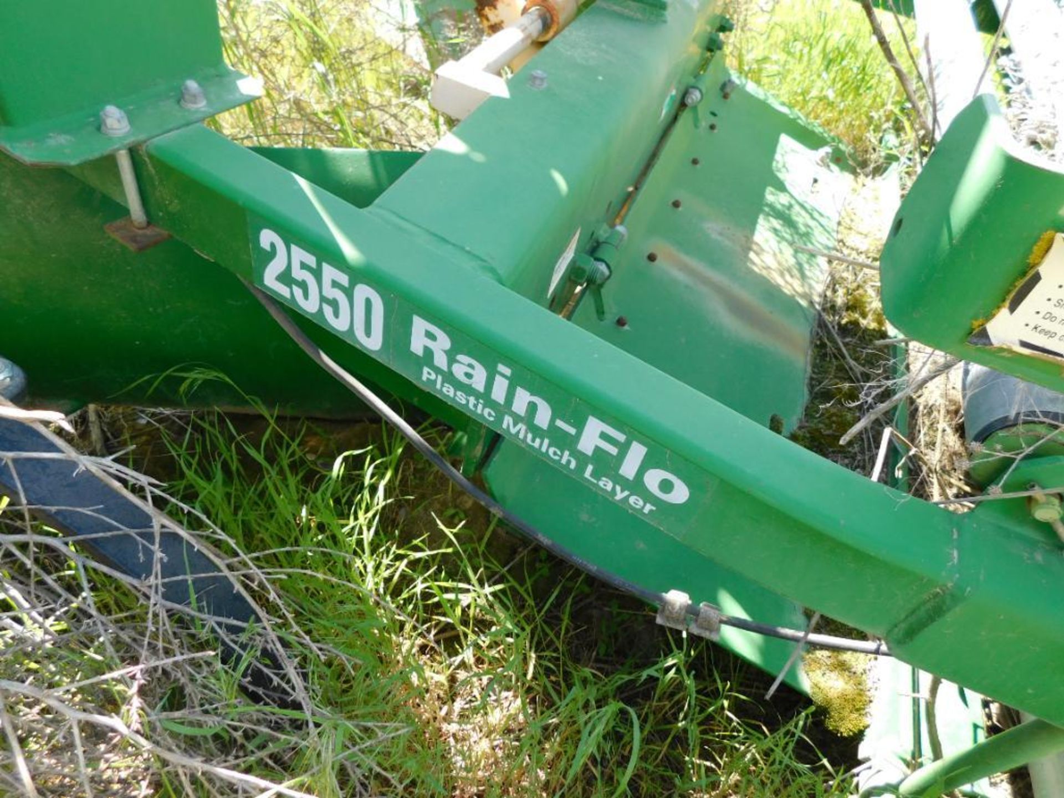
> Of pixel (302, 620) and the green metal plate at (727, 254), which sits deeper in the scene?
Comparing pixel (302, 620) with the green metal plate at (727, 254), the object at greater depth is the green metal plate at (727, 254).
> Depth estimate for the metal brace at (681, 614), please. No need to be exact.
The depth at the metal brace at (681, 614) is 4 feet.
> distance the green metal plate at (727, 254) and the metal brace at (681, 614)
No need to be exact.
The distance from the green metal plate at (727, 254) to the metal brace at (681, 614) is 2 feet.
